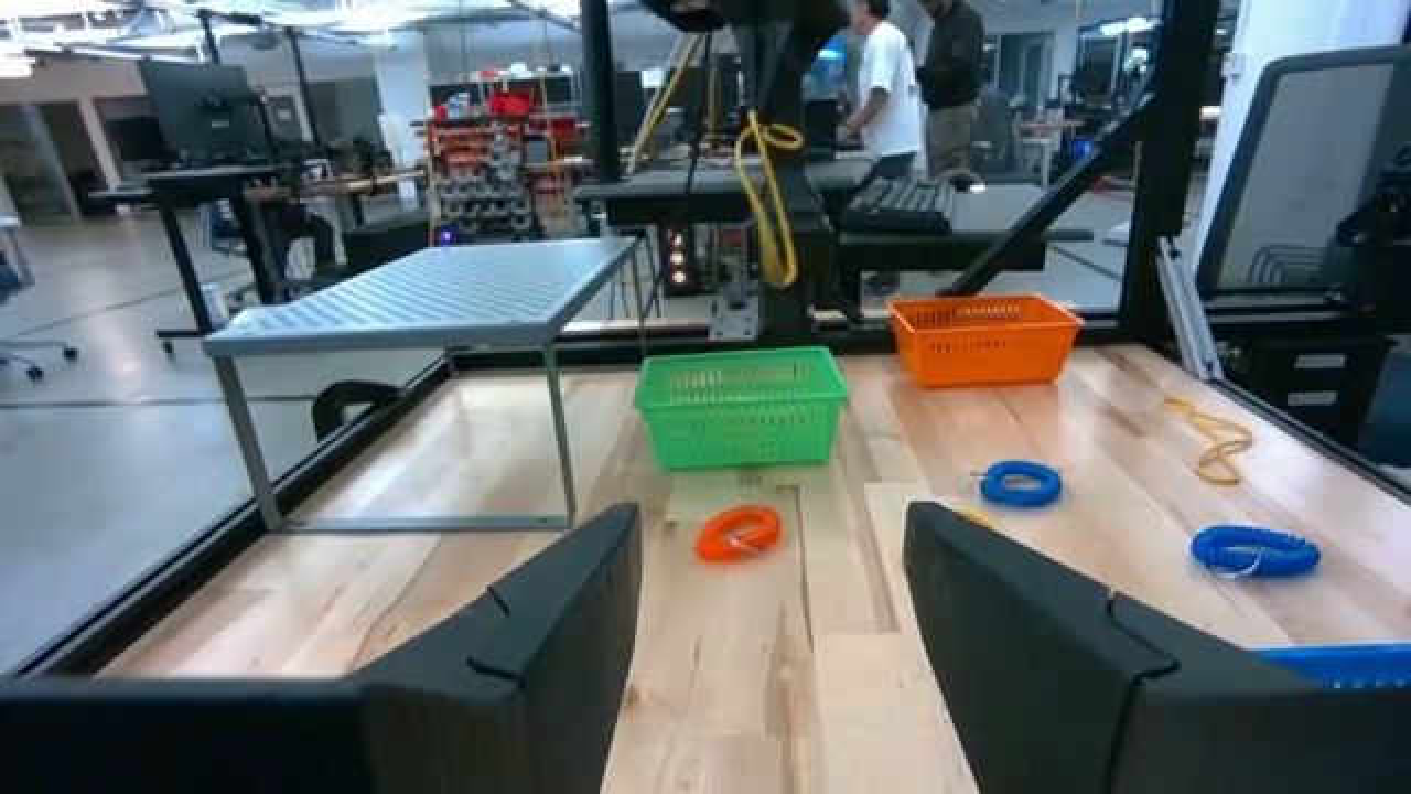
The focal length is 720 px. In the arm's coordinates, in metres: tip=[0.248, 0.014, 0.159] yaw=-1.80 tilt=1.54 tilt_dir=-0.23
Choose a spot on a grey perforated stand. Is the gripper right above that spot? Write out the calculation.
Grey perforated stand: at (464, 296)
Going straight down, the gripper lands: below the image
Gap right in the image ≈ -0.180 m
Gap up in the image ≈ 0.377 m
Image right, in the arm's axes = (cos(yaw), sin(yaw)) = (cos(-1.80), sin(-1.80)) = (-0.227, -0.974)
Image up, in the arm's axes = (-sin(yaw), cos(yaw)) = (0.974, -0.227)
Move = gap right × image right + gap up × image up = -0.180 × (-0.227, -0.974) + 0.377 × (0.974, -0.227) = (0.408, 0.090) m
Target = tip + move = (0.248, 0.014) + (0.408, 0.090) = (0.656, 0.104) m
Length of the move = √(0.408² + 0.090²) = 0.418 m
Lined up (within 0.02 m)? 0.418 ≥ 0.02, so no
